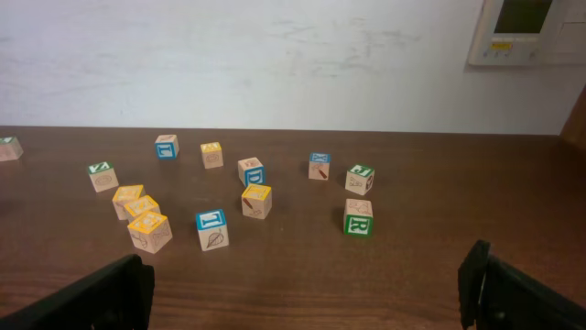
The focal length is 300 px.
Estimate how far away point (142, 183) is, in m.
0.444
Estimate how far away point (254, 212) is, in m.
0.374
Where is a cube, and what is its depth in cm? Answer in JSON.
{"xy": [257, 196], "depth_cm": 36.5}
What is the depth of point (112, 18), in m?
0.528
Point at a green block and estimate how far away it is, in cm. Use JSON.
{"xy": [359, 224], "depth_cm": 34.2}
